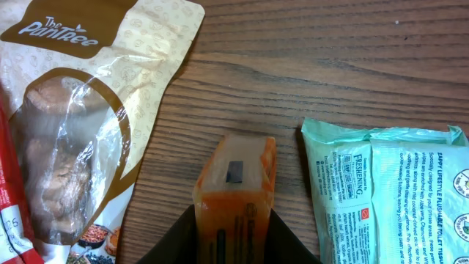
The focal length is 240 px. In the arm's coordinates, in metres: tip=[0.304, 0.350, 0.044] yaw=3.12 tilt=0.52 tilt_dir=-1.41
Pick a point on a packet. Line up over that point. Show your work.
Packet: pixel (233, 189)
Going straight down, the gripper lands at: (232, 218)
Offset right in the picture ≈ 0.003 m
Offset up in the picture ≈ 0.014 m
Picture right, in the arm's axes = (cos(yaw), sin(yaw)) = (cos(3.12), sin(3.12)) = (-1.000, 0.022)
Picture up, in the arm's axes = (-sin(yaw), cos(yaw)) = (-0.022, -1.000)
Move = offset right · picture right + offset up · picture up = 0.003 · (-1.000, 0.022) + 0.014 · (-0.022, -1.000) = (-0.003, -0.014) m
New position = tip + move = (0.304, 0.350) + (-0.003, -0.014) = (0.301, 0.336) m
Length of the move = √((-0.003)² + (-0.014)²) = 0.014 m
Lined up before moving (within 0.02 m)? 0.014 < 0.02, so yes
